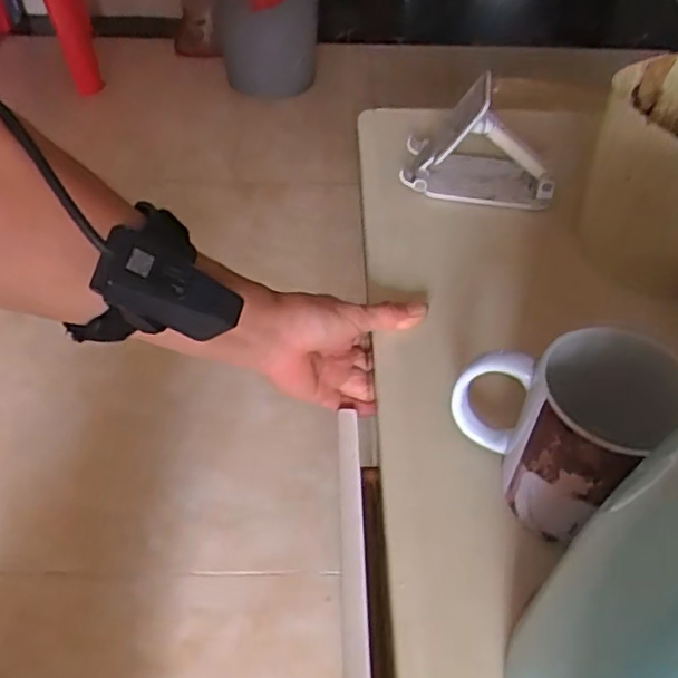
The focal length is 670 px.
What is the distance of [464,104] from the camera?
586 millimetres

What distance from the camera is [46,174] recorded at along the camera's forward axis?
29.5 centimetres

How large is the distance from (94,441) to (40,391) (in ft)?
0.431

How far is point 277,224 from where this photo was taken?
1234 millimetres

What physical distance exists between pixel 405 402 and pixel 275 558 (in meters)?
0.429

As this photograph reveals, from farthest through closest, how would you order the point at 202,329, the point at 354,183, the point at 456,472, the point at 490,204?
the point at 354,183, the point at 490,204, the point at 456,472, the point at 202,329

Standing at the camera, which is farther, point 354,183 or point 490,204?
point 354,183

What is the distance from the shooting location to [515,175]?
618 mm

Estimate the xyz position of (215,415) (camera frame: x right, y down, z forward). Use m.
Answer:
(-0.171, 0.106, 0.932)

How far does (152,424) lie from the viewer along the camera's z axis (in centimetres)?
93.9

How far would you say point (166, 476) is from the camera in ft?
2.890

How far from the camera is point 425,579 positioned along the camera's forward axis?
0.385m

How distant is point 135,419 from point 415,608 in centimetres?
65.7

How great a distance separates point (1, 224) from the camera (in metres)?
0.286

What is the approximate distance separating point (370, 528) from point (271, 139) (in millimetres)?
1041

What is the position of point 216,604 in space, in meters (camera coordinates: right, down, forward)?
(-0.140, 0.304, 0.767)

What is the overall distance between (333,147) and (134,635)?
99.3 centimetres

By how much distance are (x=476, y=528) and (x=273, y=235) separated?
0.925 m

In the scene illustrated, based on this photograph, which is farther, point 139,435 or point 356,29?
point 356,29

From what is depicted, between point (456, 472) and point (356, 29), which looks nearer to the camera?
point (456, 472)

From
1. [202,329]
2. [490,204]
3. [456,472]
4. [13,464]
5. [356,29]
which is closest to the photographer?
[202,329]

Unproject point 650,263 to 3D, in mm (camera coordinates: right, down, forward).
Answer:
(228, -55, 492)

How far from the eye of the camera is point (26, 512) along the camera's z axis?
33.11 inches
